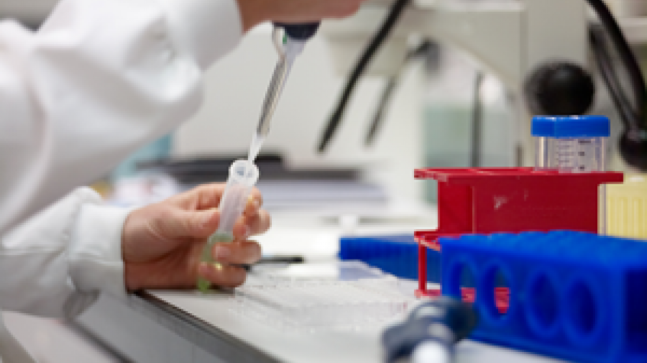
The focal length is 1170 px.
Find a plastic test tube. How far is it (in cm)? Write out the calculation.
Position in the image: (230, 209)
Endpoints: (200, 289), (248, 160)
Apparent size = sqrt((248 - 200)**2 + (289 - 160)**2) = 138 px
Actual size ~ 8.4 cm
Depth = focal length * actual size / apparent size = 1170 * 8.4 / 138 = 71.2 cm
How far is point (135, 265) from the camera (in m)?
0.749
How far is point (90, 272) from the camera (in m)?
0.759
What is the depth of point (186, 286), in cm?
73.4
